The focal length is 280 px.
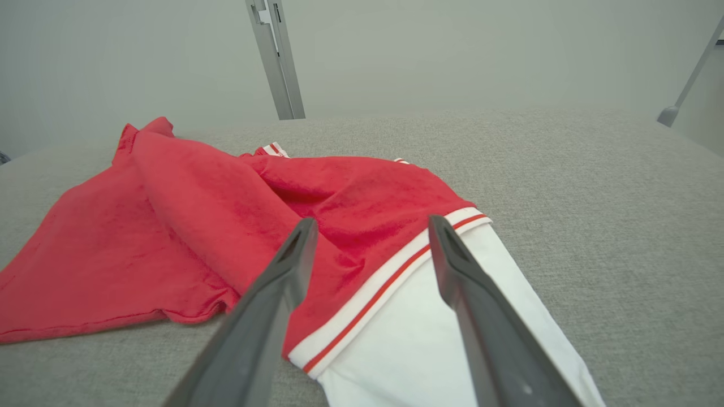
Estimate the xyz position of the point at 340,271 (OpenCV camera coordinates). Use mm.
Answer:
(-13, 43, 172)

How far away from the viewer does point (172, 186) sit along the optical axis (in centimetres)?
21.3

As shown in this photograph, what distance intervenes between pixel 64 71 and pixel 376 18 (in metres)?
0.811

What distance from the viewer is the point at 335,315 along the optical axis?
0.511ft

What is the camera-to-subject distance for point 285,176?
22.1 centimetres

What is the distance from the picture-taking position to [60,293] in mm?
187

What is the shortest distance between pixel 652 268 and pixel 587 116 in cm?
26.4

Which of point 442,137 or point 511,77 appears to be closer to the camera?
point 442,137

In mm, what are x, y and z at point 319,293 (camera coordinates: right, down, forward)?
(-24, 54, 163)

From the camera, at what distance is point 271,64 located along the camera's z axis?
661 mm

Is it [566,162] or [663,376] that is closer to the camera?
[663,376]

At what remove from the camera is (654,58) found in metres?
0.619

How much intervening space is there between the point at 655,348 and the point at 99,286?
348 mm

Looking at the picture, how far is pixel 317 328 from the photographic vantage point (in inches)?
5.96

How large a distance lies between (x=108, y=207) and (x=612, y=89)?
983 mm

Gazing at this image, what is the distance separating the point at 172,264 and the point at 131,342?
0.175 ft

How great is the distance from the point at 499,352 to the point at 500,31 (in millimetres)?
728

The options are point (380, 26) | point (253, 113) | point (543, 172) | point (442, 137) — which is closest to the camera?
point (543, 172)

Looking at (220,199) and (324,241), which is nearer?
(324,241)

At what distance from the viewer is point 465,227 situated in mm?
195

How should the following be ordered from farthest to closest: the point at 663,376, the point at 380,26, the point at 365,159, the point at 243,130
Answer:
the point at 380,26, the point at 243,130, the point at 365,159, the point at 663,376

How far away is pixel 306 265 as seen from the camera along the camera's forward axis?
0.299ft

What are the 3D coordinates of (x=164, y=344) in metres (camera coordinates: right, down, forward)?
(-0.118, 0.085, 0.163)
